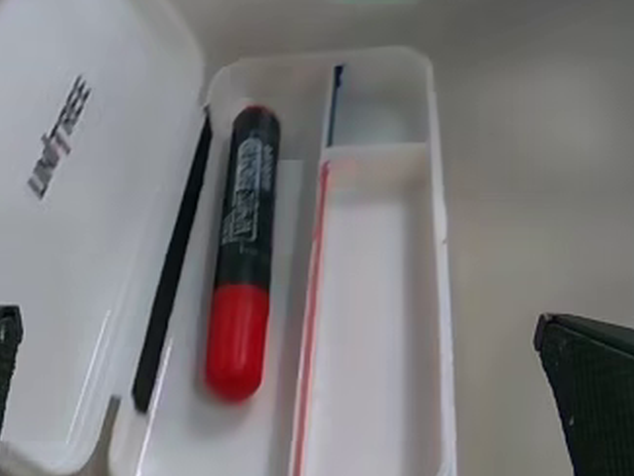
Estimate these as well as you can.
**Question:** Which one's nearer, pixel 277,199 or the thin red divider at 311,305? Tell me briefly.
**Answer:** The thin red divider at 311,305 is closer.

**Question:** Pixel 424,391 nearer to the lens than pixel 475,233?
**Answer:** yes

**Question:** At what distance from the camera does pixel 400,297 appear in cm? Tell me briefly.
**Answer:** Maybe 23.1cm.

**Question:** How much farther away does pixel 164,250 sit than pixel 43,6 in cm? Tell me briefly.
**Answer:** Around 3.6cm deeper.

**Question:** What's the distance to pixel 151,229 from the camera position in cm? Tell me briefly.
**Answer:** Roughly 23.7cm from the viewpoint.

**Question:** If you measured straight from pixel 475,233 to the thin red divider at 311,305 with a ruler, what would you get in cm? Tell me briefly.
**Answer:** 5.8cm or so.

